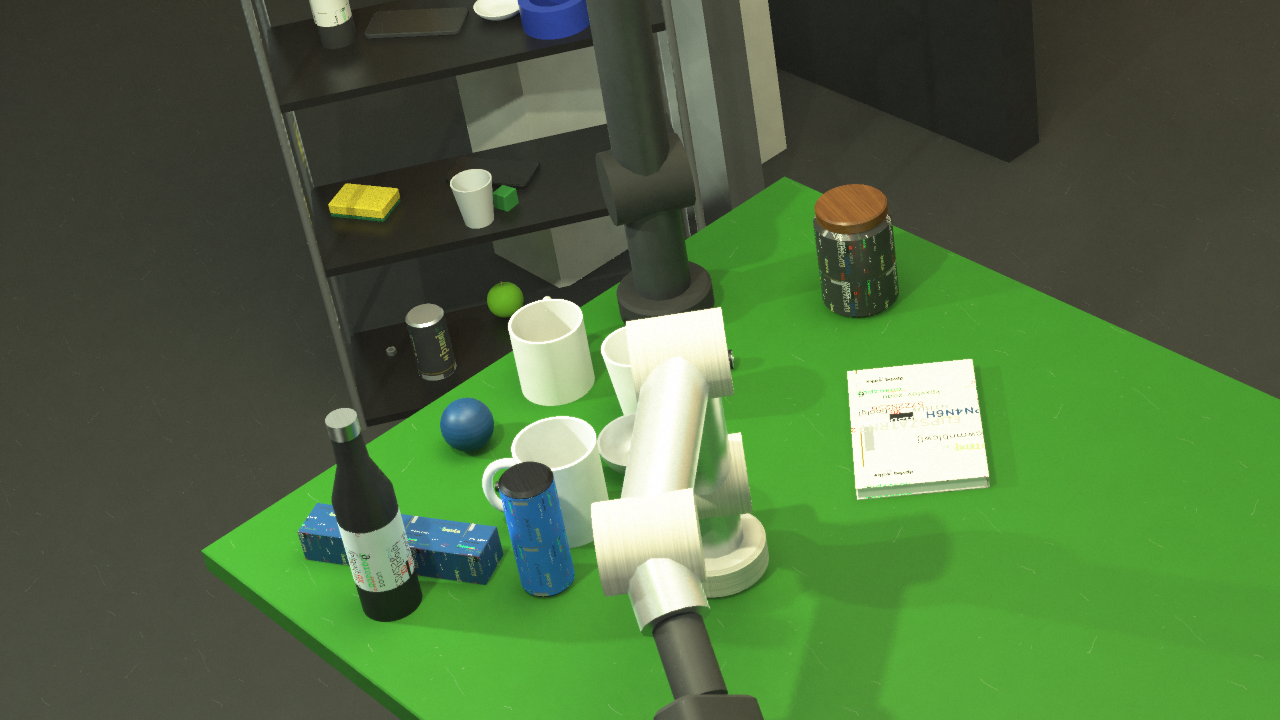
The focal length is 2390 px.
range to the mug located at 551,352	2.51 meters
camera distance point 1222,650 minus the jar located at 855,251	-0.41 meters
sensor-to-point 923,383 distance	2.47 meters
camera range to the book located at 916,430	2.41 meters
